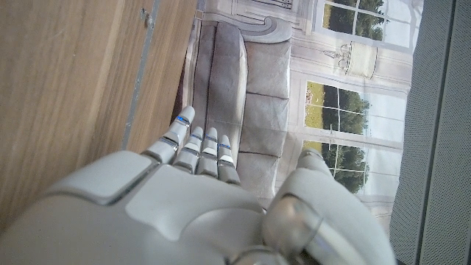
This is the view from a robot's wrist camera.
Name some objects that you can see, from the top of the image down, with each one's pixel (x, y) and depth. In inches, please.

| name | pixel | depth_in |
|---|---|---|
| grey perforated panel | [430, 54] | 37.2 |
| printed fabric backdrop | [351, 78] | 23.6 |

